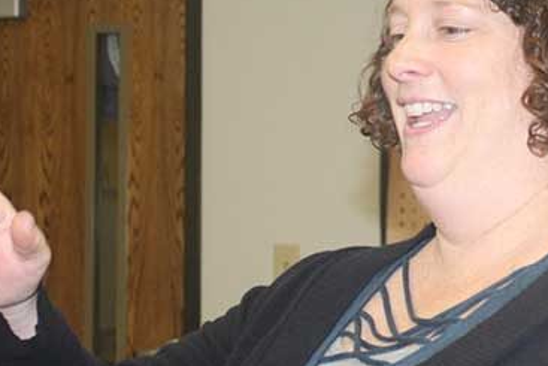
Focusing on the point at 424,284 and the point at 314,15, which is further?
the point at 314,15

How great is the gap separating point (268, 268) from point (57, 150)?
0.84 metres

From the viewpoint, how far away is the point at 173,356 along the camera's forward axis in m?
1.42

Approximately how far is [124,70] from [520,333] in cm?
374

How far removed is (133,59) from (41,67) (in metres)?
0.34

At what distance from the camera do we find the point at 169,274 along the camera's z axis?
461 centimetres

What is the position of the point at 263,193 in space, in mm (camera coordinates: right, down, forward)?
(-33, 33, 4497)

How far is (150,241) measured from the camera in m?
4.65

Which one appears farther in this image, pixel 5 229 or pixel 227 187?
pixel 227 187

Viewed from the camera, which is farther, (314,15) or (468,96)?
(314,15)

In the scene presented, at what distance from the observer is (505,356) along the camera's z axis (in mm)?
1048

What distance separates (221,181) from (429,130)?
3.33 meters

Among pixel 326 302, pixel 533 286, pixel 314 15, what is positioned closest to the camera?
pixel 533 286

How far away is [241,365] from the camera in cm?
132

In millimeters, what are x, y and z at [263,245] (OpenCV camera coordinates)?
(-33, 198, 4489)

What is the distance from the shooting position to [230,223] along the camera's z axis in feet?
14.8

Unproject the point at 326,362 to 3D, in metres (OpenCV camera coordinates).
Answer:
(0.05, 0.16, 1.22)

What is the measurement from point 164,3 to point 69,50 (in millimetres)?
371

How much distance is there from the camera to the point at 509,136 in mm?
1202

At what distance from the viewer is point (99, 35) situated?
4.73 metres

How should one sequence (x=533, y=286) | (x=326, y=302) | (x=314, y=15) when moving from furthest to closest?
(x=314, y=15) → (x=326, y=302) → (x=533, y=286)

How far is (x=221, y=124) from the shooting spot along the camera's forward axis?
4.54 m

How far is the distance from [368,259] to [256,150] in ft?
10.4
